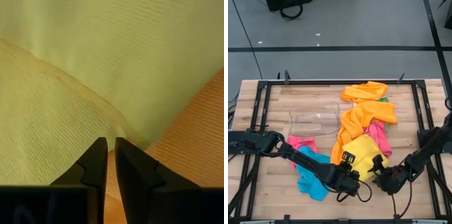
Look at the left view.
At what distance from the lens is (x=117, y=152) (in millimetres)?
97

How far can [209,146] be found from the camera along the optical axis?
0.113 meters

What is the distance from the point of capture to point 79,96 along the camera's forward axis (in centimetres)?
13.4

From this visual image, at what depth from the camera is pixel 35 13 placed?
0.145 m

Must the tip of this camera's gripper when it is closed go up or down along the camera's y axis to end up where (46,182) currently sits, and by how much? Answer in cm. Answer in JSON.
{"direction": "down", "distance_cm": 2.9}

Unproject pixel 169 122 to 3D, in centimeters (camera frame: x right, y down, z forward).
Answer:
(3.2, 0.6, 11.7)

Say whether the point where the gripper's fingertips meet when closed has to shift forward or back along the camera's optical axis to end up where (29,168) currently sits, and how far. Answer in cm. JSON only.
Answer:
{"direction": "forward", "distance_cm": 3.2}

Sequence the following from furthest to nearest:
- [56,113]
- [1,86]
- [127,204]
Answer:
[1,86]
[56,113]
[127,204]

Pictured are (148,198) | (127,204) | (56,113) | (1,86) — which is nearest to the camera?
(148,198)

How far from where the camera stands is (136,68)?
117 millimetres

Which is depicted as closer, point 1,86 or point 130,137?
point 130,137

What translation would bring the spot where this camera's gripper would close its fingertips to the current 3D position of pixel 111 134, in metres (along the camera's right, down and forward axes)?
(-0.001, -0.006, 0.013)

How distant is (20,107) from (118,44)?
0.091 metres

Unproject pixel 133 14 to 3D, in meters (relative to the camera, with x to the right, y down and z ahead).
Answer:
(0.012, -0.056, 0.118)

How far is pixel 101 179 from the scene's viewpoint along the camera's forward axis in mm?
64

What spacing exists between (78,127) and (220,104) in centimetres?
8.4

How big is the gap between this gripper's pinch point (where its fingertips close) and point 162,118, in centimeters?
3.2

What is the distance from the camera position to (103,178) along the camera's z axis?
0.236ft

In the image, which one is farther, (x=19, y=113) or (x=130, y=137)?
(x=19, y=113)

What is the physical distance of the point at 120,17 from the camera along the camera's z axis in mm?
121

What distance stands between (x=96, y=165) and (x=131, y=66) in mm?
68

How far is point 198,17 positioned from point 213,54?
0.067ft

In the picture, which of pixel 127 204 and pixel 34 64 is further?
pixel 34 64

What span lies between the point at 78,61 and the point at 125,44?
0.111ft

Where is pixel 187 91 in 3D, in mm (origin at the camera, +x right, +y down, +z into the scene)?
(40, -11, 111)

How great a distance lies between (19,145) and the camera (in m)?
0.148

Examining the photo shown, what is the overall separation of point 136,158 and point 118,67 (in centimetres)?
6.2
